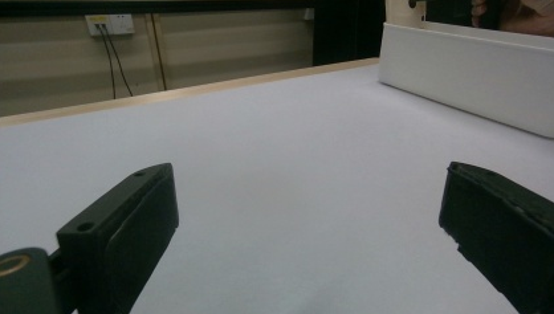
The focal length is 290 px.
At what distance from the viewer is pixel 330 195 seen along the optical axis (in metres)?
0.244

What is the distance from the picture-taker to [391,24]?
1.534 ft

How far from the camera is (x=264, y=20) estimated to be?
1.617 metres

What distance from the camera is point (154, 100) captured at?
46.2cm

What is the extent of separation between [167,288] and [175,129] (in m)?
0.203

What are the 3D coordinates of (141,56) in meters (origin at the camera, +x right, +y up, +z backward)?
(-0.633, 0.470, -1.337)

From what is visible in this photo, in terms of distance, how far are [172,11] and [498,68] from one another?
1.007 m

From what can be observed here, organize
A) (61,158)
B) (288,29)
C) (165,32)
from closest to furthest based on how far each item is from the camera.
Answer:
(61,158)
(165,32)
(288,29)

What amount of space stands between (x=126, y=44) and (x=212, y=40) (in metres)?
0.418

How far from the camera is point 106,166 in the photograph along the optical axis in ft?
0.881

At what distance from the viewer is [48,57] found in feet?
3.759

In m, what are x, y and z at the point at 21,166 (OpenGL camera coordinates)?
(-0.235, -0.009, -0.264)

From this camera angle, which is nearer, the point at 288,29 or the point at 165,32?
the point at 165,32

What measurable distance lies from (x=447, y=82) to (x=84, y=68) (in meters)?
1.378

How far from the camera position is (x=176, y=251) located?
0.630 feet

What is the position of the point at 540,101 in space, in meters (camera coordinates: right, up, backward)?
(0.300, 0.063, -0.324)

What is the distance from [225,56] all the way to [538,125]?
58.35 inches

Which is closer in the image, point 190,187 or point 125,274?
point 125,274

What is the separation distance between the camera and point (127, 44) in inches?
50.52

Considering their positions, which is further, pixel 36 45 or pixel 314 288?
pixel 36 45

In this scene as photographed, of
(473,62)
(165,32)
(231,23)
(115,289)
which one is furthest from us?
(231,23)

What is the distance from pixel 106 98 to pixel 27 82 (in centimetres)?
28.0

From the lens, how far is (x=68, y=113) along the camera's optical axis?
16.16 inches
